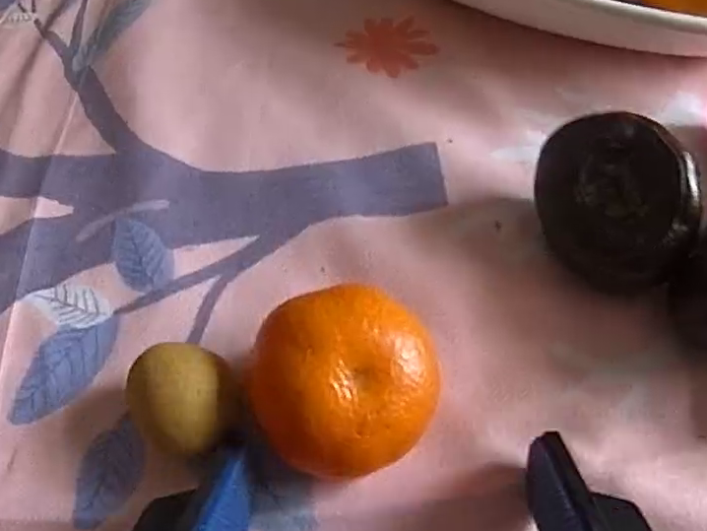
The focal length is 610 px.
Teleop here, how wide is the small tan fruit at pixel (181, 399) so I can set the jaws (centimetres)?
2.5 centimetres.
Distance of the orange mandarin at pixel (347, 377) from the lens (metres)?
0.107 metres.
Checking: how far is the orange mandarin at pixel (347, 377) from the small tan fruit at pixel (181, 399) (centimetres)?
3.5 centimetres.
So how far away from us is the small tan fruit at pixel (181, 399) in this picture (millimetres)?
115 millimetres.
